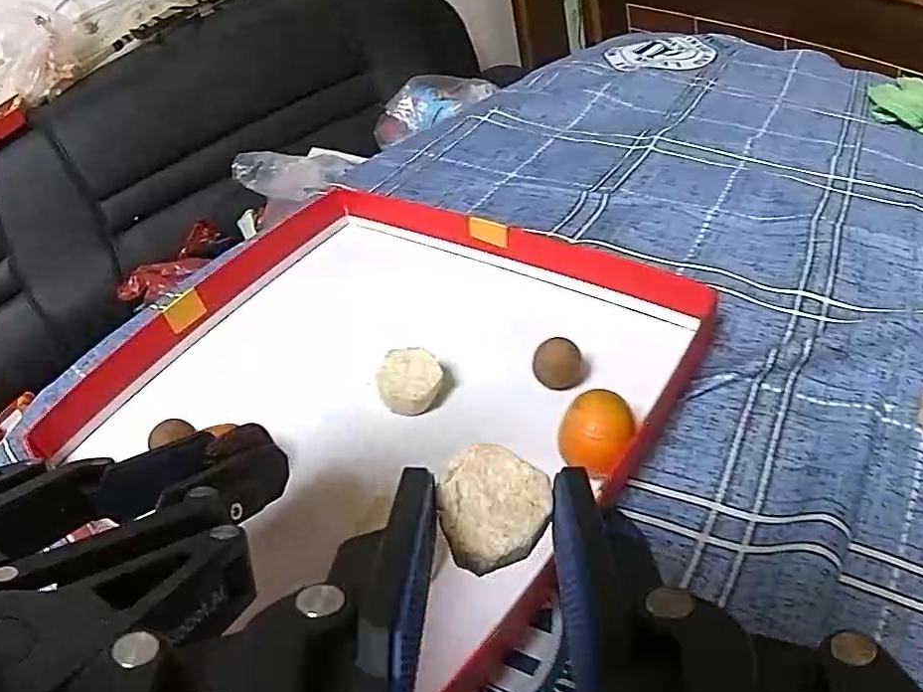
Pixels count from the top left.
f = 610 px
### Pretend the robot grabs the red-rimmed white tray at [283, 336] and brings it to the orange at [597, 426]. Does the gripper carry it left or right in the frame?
Right

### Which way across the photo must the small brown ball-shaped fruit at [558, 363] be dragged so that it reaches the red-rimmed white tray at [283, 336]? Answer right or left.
Left

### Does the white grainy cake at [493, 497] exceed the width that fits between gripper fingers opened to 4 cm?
No

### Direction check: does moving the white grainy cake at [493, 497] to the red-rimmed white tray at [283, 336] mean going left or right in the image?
Left

